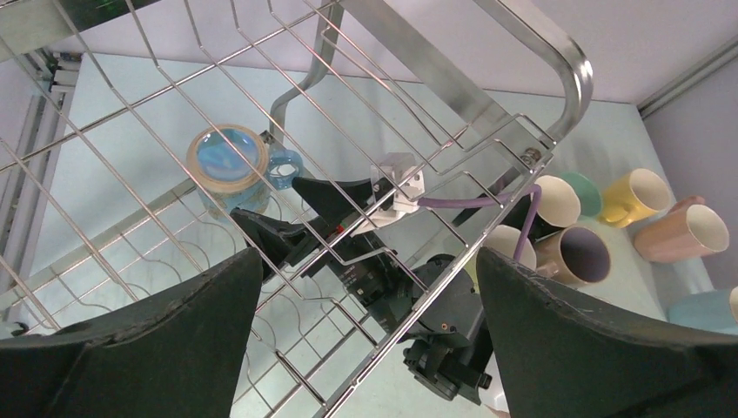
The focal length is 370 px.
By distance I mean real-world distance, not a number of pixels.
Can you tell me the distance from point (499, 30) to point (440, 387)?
565mm

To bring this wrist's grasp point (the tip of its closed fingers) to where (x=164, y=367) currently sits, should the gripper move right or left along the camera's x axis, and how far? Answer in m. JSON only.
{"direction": "left", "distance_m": 0.043}

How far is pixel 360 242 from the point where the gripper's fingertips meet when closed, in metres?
0.20

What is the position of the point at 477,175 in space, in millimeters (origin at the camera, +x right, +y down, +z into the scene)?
(191, -63, 673)

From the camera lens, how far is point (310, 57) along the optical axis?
0.65 metres

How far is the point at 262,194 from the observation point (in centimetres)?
44.3

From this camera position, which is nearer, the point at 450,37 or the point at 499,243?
the point at 499,243

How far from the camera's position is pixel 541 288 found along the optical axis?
0.10m

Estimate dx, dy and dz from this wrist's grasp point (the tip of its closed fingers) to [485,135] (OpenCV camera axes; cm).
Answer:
(7.8, -6.8, 10.1)

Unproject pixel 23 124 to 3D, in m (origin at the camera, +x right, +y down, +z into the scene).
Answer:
(-0.509, -0.127, 0.544)

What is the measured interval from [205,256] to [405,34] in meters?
0.36

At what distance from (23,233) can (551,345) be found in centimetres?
63.5

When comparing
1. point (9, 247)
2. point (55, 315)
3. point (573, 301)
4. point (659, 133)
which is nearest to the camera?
point (573, 301)

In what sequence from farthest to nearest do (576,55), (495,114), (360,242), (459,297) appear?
(360,242), (459,297), (495,114), (576,55)

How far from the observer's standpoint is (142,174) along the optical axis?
0.53 meters

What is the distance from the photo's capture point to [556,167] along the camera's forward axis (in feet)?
2.38

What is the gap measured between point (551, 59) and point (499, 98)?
600mm

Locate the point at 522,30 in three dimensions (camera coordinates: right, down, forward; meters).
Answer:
(0.081, -0.096, 0.200)

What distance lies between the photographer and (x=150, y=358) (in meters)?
0.07

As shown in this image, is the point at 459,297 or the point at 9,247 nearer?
the point at 459,297

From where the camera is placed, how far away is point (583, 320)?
76 mm

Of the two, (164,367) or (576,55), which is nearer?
(164,367)

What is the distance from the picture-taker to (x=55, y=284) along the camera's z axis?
426 mm

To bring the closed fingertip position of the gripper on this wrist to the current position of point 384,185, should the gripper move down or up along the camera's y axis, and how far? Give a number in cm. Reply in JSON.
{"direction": "up", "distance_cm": 3.8}

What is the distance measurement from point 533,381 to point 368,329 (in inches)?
17.37

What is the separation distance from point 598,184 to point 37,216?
92.5 centimetres

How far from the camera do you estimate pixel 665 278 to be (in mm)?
685
